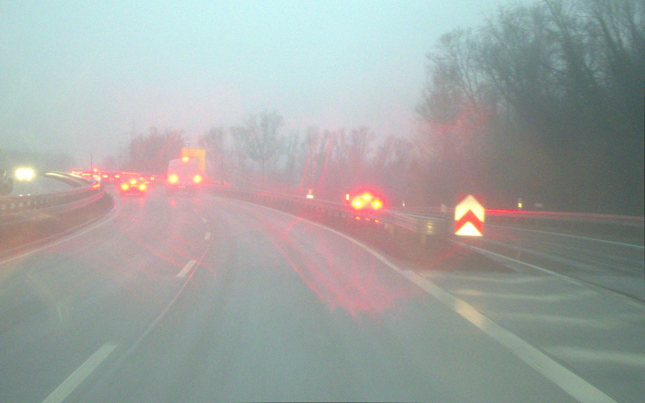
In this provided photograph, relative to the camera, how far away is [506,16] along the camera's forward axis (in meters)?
20.8

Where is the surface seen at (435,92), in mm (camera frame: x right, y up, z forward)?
(2106, 1905, 21094)

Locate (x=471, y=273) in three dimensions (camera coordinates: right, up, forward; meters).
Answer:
(2.77, -1.38, 21.06)

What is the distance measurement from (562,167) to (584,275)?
1987 millimetres

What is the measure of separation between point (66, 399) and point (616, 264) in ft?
47.8

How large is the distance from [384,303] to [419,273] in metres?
0.85

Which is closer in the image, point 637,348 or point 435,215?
point 637,348

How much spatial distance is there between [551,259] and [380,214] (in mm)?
3195

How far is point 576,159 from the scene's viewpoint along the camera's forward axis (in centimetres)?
2075

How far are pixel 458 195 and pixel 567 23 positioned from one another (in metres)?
3.64

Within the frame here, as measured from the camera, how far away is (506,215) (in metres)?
21.0

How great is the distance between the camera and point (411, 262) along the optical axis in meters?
21.1

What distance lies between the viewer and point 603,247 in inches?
809

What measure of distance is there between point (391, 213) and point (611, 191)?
399 centimetres

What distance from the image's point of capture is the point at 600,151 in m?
20.7

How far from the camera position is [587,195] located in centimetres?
2085

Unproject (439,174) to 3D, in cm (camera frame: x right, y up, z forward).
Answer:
(220, 41, 2116)

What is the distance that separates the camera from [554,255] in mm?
20874

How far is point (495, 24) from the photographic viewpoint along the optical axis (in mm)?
20810

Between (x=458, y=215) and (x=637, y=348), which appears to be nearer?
(x=637, y=348)

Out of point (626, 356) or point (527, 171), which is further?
point (527, 171)
